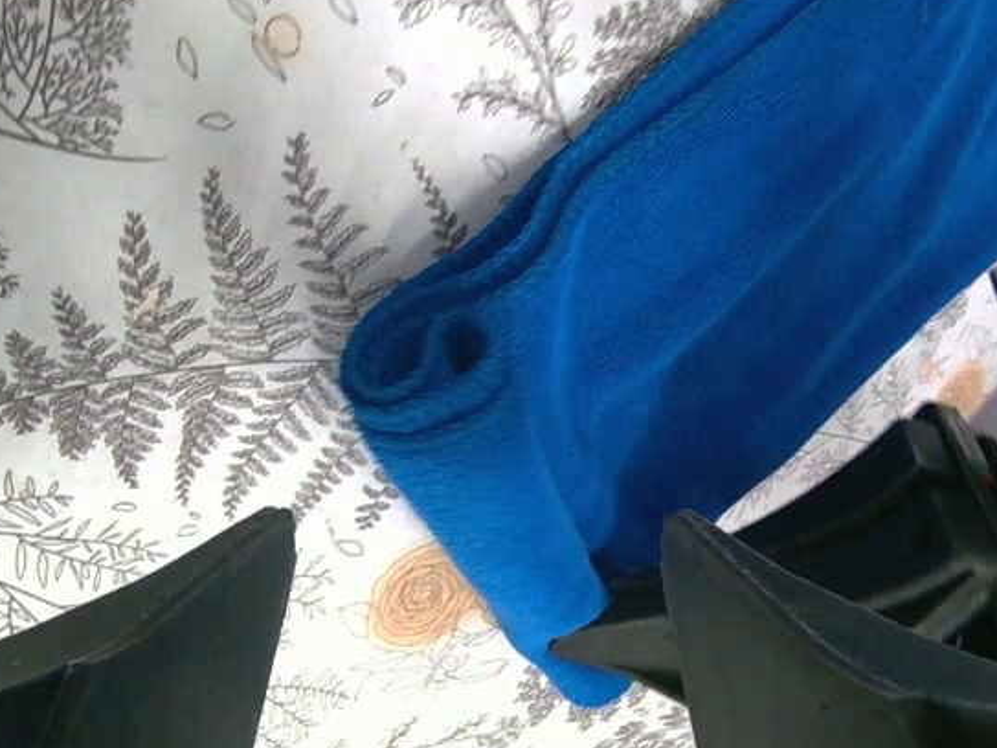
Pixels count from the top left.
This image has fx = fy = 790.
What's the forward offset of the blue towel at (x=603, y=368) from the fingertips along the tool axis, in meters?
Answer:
0.08
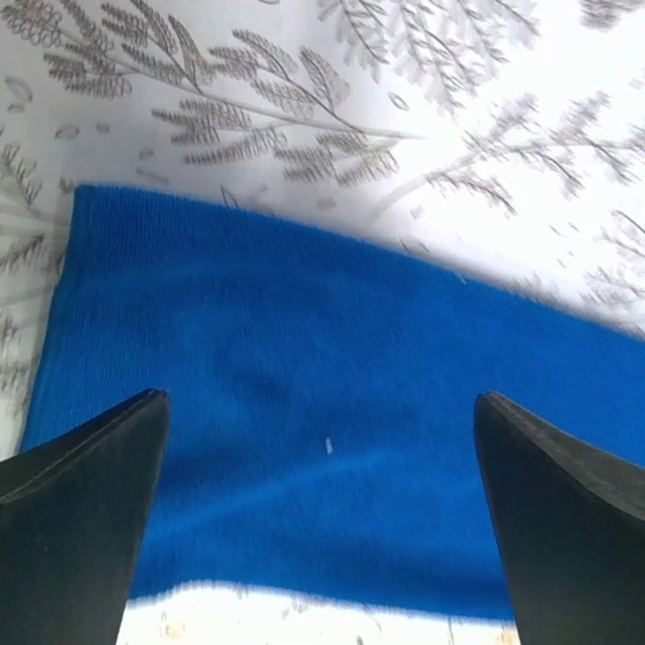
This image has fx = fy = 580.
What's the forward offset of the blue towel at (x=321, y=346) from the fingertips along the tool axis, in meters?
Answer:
0.04
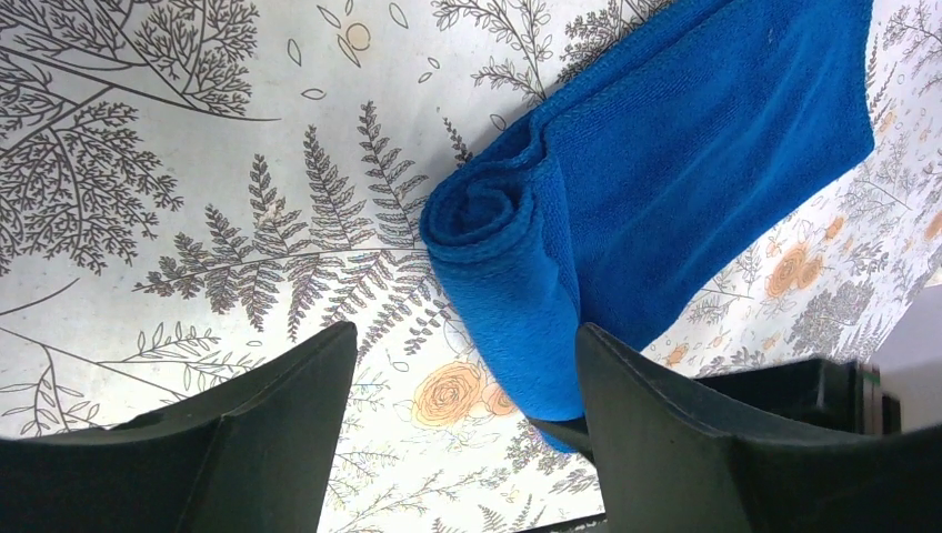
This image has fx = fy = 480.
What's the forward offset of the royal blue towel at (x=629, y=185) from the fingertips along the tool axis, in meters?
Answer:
0.09
